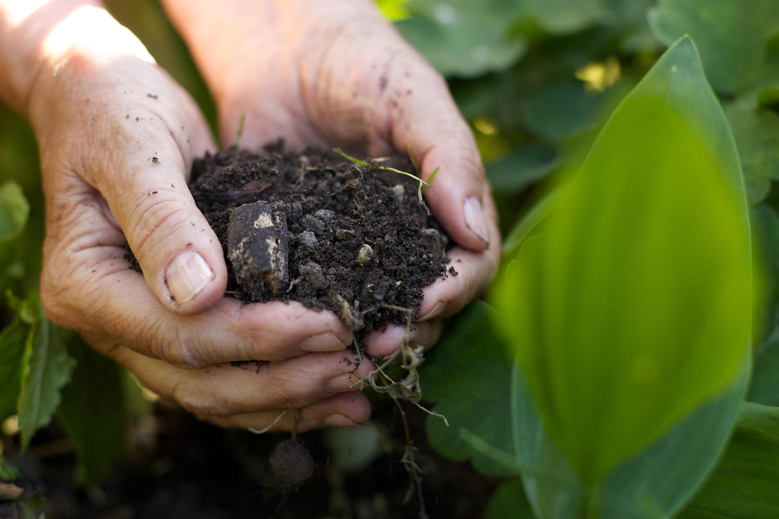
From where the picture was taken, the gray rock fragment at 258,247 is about 27 centimeters away.
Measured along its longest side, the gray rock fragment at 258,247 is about 3 centimeters.
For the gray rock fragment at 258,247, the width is 2 centimeters.
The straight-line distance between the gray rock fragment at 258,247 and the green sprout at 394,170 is 6 centimeters.
